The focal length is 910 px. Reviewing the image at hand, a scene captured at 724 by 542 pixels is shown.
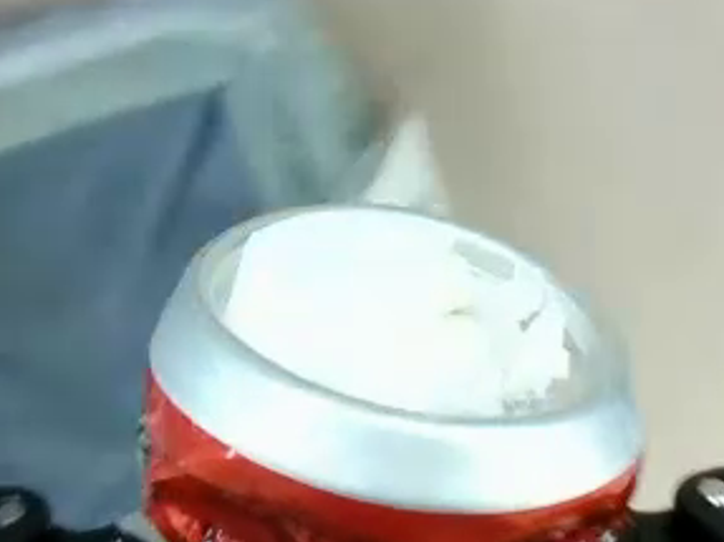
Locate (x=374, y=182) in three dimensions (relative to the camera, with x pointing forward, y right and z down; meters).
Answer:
(0.255, 0.004, -0.025)

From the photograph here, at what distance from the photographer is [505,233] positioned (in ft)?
1.10

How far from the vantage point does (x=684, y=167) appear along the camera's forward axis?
0.33 m

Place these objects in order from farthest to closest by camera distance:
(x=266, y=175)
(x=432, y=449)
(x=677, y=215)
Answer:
(x=677, y=215)
(x=266, y=175)
(x=432, y=449)

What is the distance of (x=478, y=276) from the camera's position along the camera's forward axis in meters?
0.12

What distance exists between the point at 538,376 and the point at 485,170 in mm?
223

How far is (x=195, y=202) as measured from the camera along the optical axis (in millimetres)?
312

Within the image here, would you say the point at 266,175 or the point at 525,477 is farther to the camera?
the point at 266,175

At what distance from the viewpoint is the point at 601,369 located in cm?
11.0

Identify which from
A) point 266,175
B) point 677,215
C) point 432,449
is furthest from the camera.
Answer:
point 677,215

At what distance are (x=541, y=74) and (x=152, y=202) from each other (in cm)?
14.3

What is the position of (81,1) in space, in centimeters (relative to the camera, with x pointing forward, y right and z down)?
(28.3, -9.2, -8.8)

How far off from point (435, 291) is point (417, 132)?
204mm

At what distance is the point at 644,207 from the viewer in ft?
1.11

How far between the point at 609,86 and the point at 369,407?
0.25 metres

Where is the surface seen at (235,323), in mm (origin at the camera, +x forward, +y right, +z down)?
(107, -15, 6)

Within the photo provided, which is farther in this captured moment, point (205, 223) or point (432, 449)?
point (205, 223)

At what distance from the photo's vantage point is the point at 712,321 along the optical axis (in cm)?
36.5

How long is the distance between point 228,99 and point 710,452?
0.882ft

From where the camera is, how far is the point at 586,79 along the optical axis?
1.027 feet

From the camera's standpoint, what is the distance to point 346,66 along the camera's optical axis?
0.995 ft

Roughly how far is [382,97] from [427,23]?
0.097 ft
